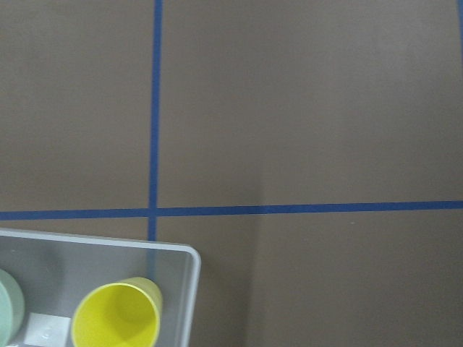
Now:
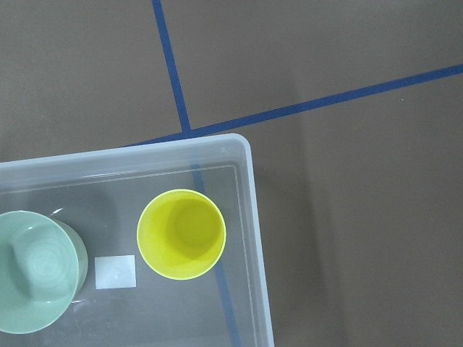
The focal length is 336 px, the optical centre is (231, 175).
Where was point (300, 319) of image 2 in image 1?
out of view
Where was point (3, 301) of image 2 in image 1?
out of view
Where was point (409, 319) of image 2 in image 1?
out of view
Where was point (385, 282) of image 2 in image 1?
out of view
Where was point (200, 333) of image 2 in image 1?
out of view
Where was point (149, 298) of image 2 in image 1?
out of view
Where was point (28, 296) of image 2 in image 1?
out of view
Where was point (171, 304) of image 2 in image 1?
out of view
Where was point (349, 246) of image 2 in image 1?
out of view
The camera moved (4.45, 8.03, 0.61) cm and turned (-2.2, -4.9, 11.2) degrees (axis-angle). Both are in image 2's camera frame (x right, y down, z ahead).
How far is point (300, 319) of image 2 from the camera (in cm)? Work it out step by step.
Same point in image 1: out of view, so can't triangulate
Depth by eye ≈ 35.9 cm
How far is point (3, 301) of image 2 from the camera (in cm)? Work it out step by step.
Same point in image 1: out of view, so can't triangulate
Depth by eye ≈ 36.2 cm
